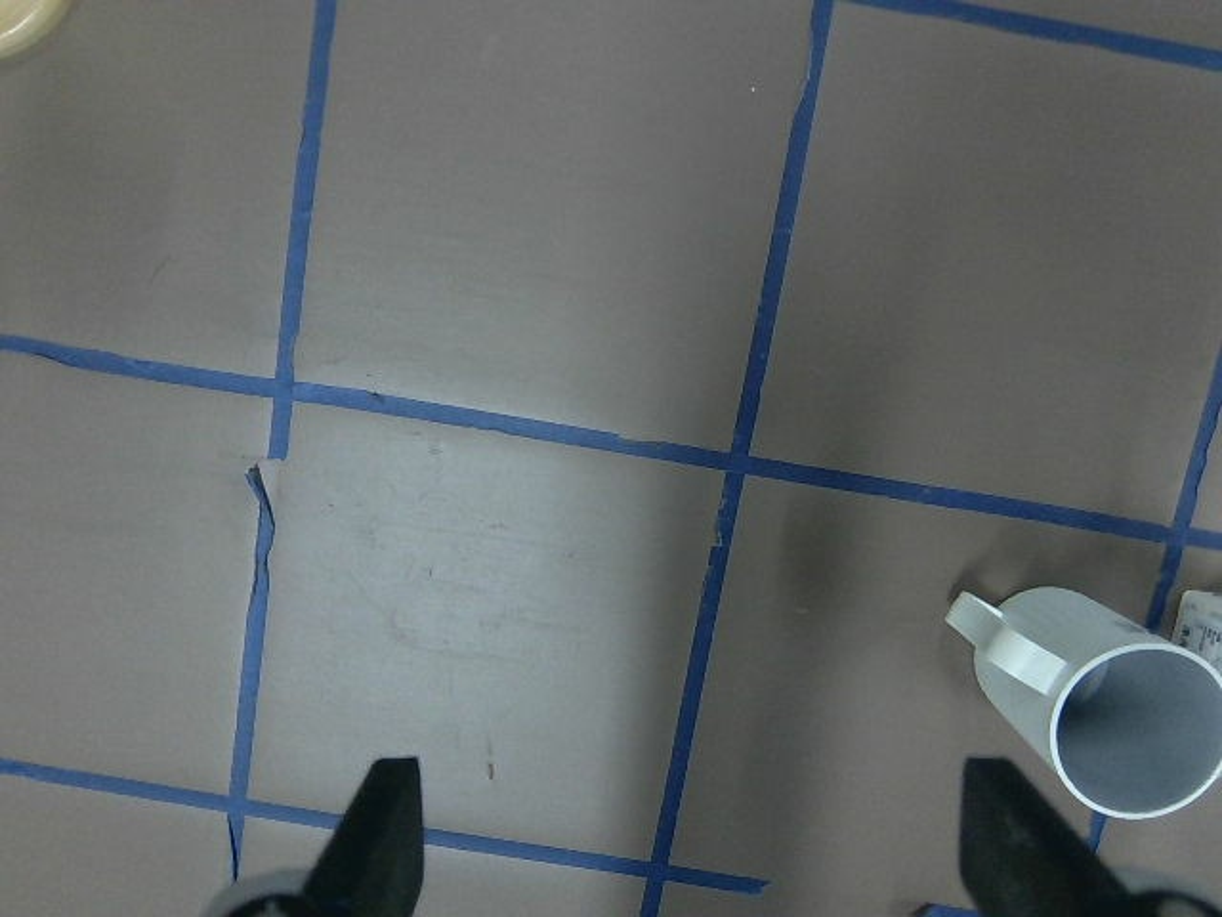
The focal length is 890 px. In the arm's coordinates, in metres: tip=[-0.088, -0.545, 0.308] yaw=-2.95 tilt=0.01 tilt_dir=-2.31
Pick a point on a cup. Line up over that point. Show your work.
Cup: pixel (1114, 705)
Where the gripper would land: (639, 507)
Gap right in the picture ≈ 0.245 m
Gap up in the picture ≈ -0.106 m
Picture right, in the arm's axes = (cos(yaw), sin(yaw)) = (cos(-2.95), sin(-2.95)) = (-0.982, -0.190)
Picture up, in the arm's axes = (-sin(yaw), cos(yaw)) = (0.190, -0.982)
Move = gap right × picture right + gap up × picture up = 0.245 × (-0.982, -0.190) + (-0.106) × (0.190, -0.982) = (-0.261, 0.058) m
New position = tip + move = (-0.088, -0.545) + (-0.261, 0.058) = (-0.349, -0.487) m
Length of the move = √((-0.261)² + 0.058²) = 0.267 m
Lined up before the move (within 0.02 m)? 0.267 ≥ 0.02, so no
